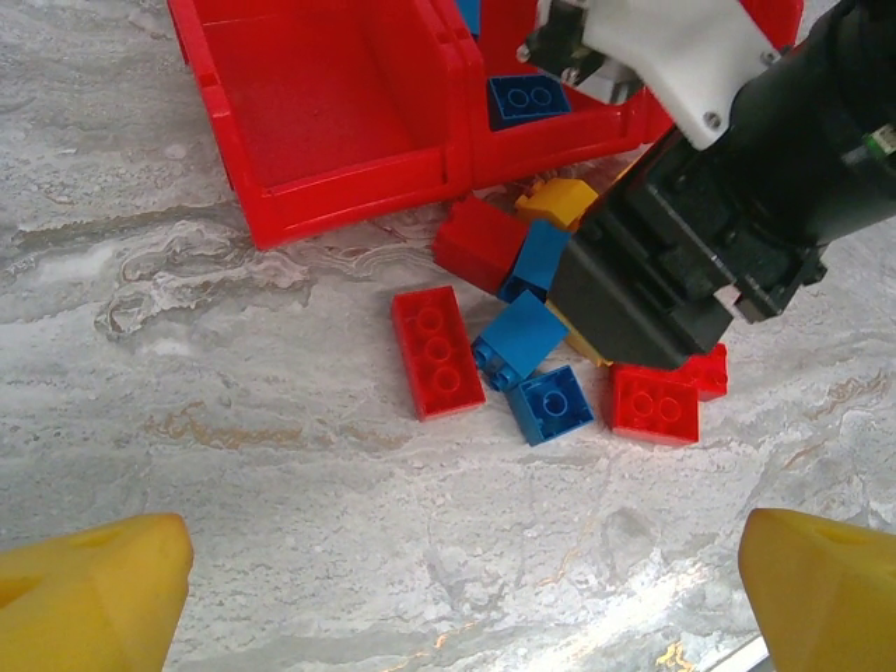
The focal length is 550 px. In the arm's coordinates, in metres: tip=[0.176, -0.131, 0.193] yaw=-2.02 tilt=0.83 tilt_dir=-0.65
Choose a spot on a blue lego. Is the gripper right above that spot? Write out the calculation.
Blue lego: at (525, 97)
Spot straight below the gripper: (379, 543)
Error right in the picture ≈ 0.073 m
Error up in the picture ≈ 0.257 m
Picture right, in the arm's axes = (cos(yaw), sin(yaw)) = (cos(-2.02), sin(-2.02)) = (-0.434, -0.901)
Picture up, in the arm's axes = (-sin(yaw), cos(yaw)) = (0.901, -0.434)
Move = error right · picture right + error up · picture up = 0.073 · (-0.434, -0.901) + 0.257 · (0.901, -0.434) = (0.200, -0.177) m
Goal = tip + move = (0.176, -0.131) + (0.200, -0.177) = (0.376, -0.308) m
Length of the move = √(0.200² + (-0.177)²) = 0.267 m
Lined up (within 0.02 m)? 0.267 ≥ 0.02, so no
